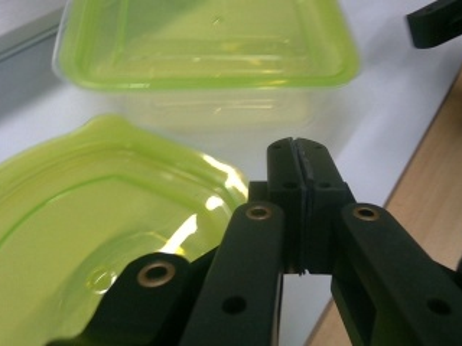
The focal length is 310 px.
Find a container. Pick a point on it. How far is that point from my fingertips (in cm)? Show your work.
Where the fingertips would meet: pixel (300, 178), depth ≈ 11.2 cm
Container: pixel (210, 62), depth ≈ 22.8 cm
Forward = object depth - fingertip depth = 22.8 - 11.2 = 11.6 cm
Right of the fingertips ≈ -5.6 cm
Down from the fingertips ≈ -8.3 cm
Straight-line distance = sqrt(forward^2 + right^2 + down^2) = sqrt(11.6^2 + (-5.6)^2 + (-8.3)^2) = 15.3 cm
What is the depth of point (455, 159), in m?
0.23
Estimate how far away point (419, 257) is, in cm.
6.3
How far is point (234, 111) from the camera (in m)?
0.21
